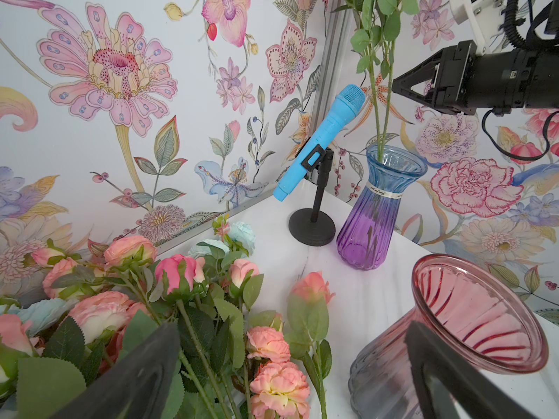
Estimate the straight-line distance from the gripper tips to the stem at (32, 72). roughly 37.3 centimetres
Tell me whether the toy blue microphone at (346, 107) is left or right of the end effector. right
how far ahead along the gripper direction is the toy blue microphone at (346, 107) roughly 36.0 centimetres
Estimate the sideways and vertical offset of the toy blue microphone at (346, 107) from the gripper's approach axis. right 9.0 centimetres, then up 4.6 centimetres
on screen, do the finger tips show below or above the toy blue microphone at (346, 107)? below
